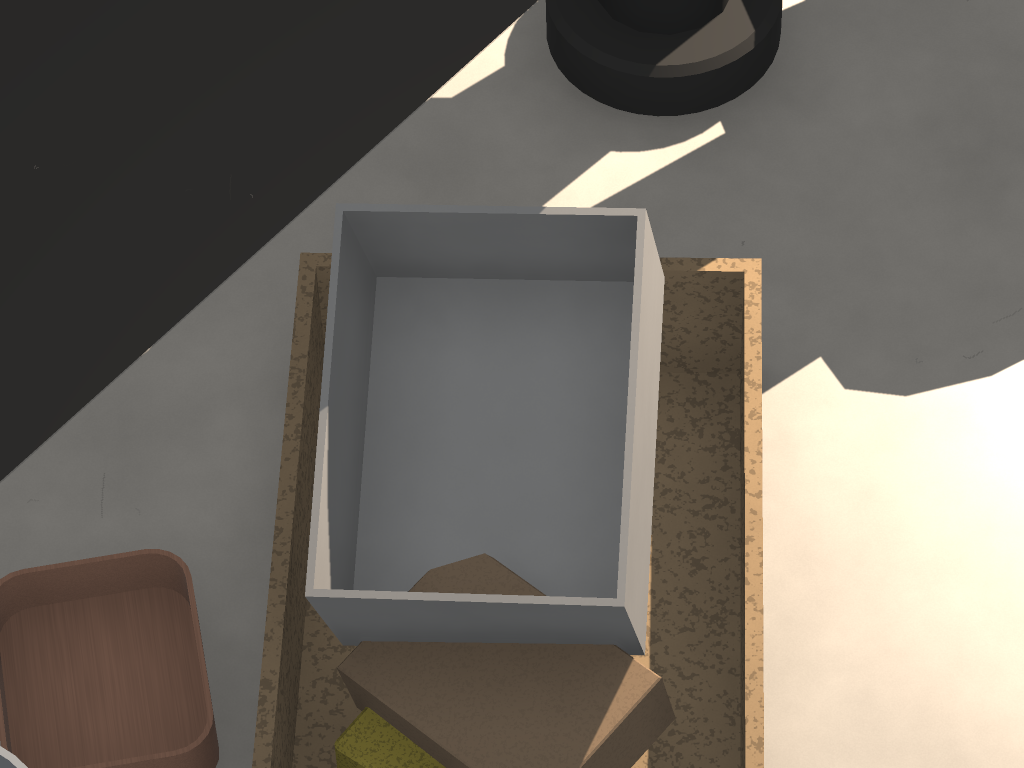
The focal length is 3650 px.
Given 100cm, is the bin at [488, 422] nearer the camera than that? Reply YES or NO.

NO.

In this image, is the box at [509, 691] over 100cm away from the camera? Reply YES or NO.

YES.

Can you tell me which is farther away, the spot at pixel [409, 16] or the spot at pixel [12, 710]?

The spot at pixel [409, 16].

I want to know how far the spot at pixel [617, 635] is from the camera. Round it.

Roughly 145cm.

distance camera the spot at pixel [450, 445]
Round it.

Roughly 151cm.

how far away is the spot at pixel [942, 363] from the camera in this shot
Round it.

Roughly 164cm.

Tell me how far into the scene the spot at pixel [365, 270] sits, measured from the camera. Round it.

Roughly 151cm.

